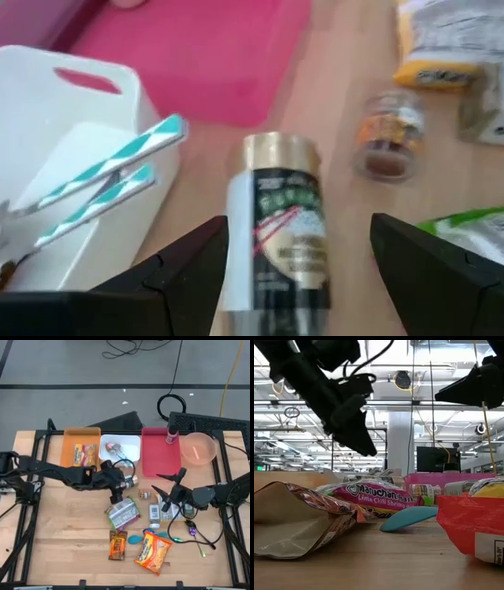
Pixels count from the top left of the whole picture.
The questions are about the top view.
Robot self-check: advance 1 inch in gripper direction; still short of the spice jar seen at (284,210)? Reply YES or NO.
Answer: YES
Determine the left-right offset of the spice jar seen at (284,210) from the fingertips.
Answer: Probably 0.1 inches left.
